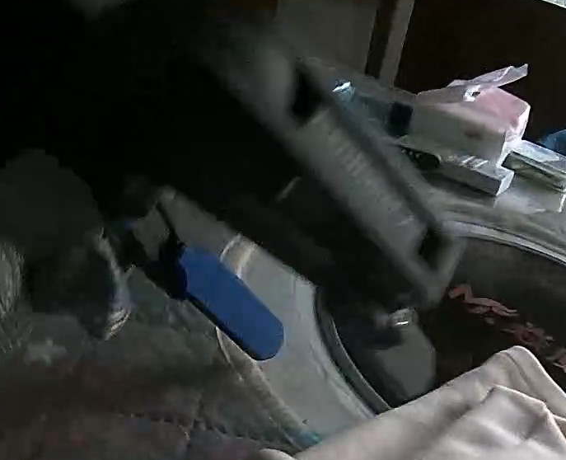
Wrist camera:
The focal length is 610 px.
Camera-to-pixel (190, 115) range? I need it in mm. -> About 116 mm.
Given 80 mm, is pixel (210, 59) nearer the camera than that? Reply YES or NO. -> NO
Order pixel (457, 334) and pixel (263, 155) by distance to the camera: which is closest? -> That would be pixel (263, 155).
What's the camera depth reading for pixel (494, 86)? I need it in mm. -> About 539 mm from the camera.
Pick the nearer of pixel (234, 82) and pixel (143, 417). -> Pixel (234, 82) sits closer.
